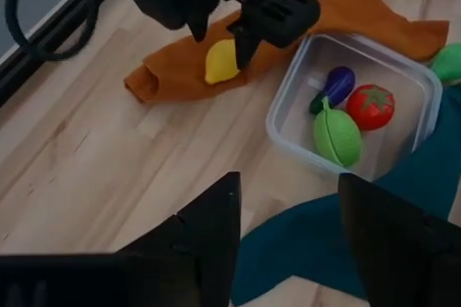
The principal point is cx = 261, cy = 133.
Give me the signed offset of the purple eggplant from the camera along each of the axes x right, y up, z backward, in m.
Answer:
(0.099, 0.067, -0.405)
